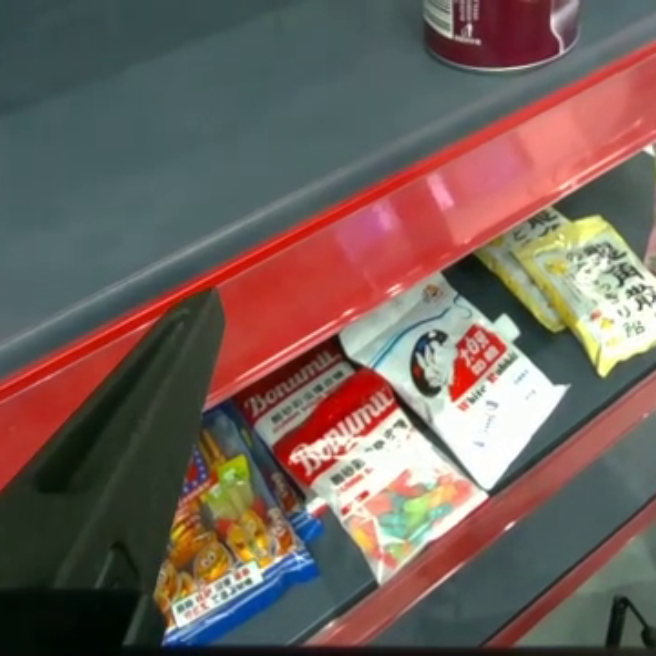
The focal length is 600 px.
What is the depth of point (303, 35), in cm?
27.1
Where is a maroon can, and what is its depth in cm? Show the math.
Pixel: (489, 35)
Edge pixels: (425, 35), (576, 35)
Size in pixels = 576 - 425 = 151 px
Physical size ≈ 6.1 cm
Depth = focal length · physical size / size in pixels = 600 · 6.1 / 151 = 24.2 cm
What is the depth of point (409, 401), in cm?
60.1
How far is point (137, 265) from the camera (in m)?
0.188
